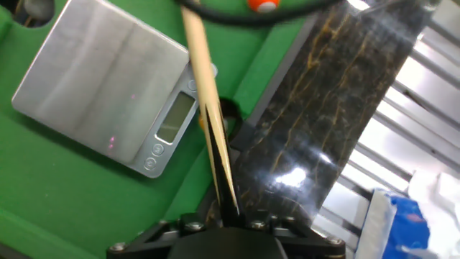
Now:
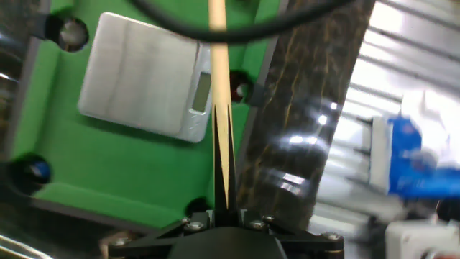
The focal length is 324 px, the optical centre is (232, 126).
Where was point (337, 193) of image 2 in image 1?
out of view
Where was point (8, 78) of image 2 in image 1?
out of view
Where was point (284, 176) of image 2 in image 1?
hidden
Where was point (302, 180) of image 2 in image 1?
hidden
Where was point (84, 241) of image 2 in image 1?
out of view
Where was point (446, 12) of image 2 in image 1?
out of view
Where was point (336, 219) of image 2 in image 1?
out of view
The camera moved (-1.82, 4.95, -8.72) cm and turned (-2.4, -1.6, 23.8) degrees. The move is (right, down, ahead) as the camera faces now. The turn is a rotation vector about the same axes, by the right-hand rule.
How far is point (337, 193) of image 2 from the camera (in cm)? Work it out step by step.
Same point in image 1: out of view, so can't triangulate
Estimated depth ≈ 43.4 cm
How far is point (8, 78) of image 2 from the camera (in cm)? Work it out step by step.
Same point in image 1: out of view, so can't triangulate
Estimated depth ≈ 38.9 cm
